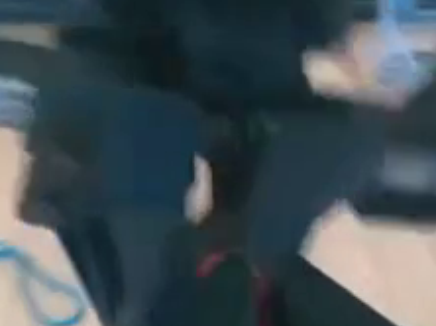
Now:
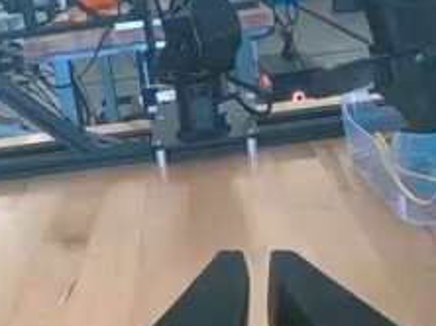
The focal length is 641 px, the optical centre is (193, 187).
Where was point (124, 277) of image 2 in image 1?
hidden
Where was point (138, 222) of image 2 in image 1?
hidden
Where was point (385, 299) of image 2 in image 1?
out of view
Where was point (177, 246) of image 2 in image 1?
hidden
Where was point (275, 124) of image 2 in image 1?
out of view
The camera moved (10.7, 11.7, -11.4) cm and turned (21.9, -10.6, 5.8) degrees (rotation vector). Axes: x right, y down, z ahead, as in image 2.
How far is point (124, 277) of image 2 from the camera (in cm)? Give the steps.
Same point in image 1: hidden, so can't triangulate
Depth by eye ≈ 50.8 cm
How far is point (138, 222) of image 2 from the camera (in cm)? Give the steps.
Same point in image 1: hidden, so can't triangulate
Depth by eye ≈ 60.4 cm
